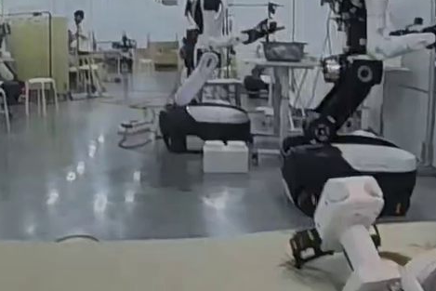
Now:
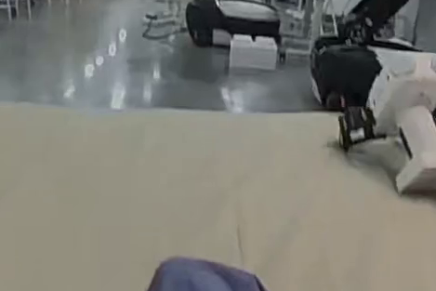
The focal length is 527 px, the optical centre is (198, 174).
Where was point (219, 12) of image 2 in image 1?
[191, 118]
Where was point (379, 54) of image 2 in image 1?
[344, 150]
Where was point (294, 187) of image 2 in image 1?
out of view
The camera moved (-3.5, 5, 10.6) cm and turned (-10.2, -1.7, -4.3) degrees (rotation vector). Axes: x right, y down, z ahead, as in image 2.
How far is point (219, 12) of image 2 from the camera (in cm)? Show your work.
Match in image 1: (191, 118)
Lens distortion: too large to triangulate
Estimated depth ~ 366.4 cm
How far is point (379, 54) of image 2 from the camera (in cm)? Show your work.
Match in image 1: (344, 150)
Lens distortion: too large to triangulate
Estimated depth ~ 235.1 cm
